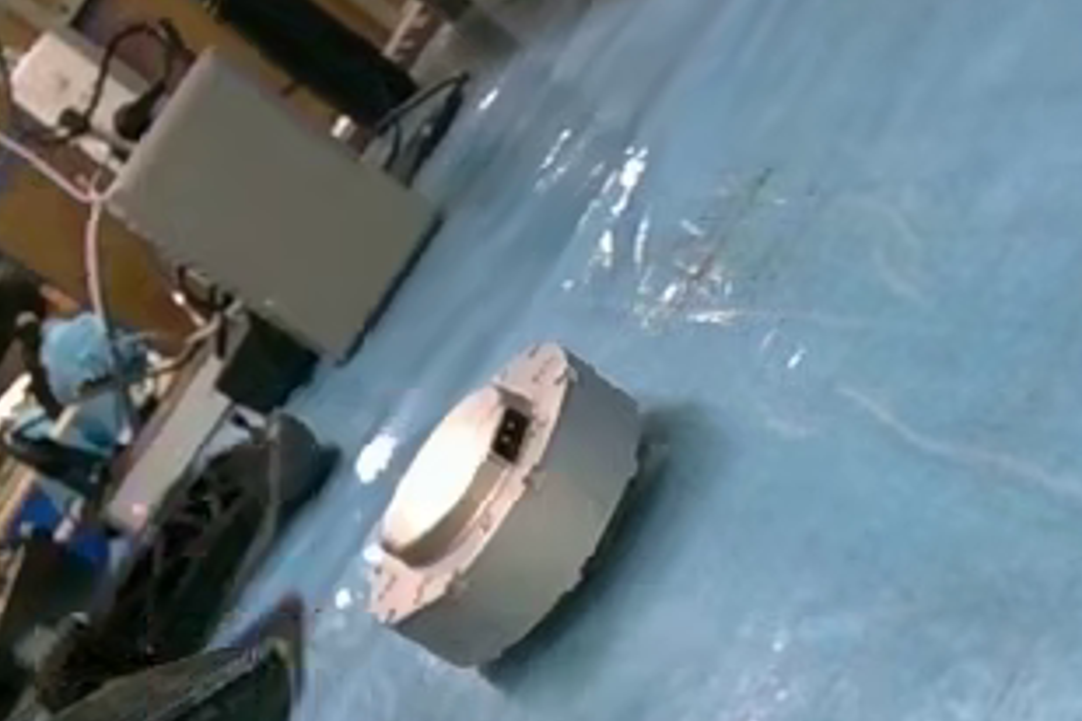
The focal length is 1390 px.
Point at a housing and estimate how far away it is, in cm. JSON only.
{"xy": [498, 505], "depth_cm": 33.3}
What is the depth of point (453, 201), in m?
0.80
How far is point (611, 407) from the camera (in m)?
0.35
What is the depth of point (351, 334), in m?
0.81
